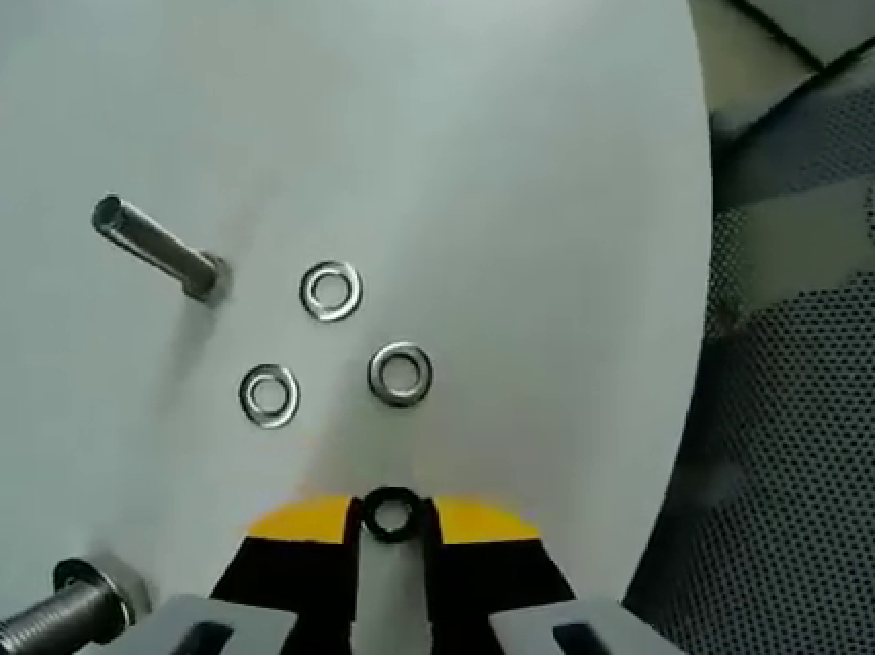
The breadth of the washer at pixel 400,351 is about 19 millimetres.
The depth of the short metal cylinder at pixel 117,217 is 80 millimetres.
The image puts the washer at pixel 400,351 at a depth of 133 millimetres.
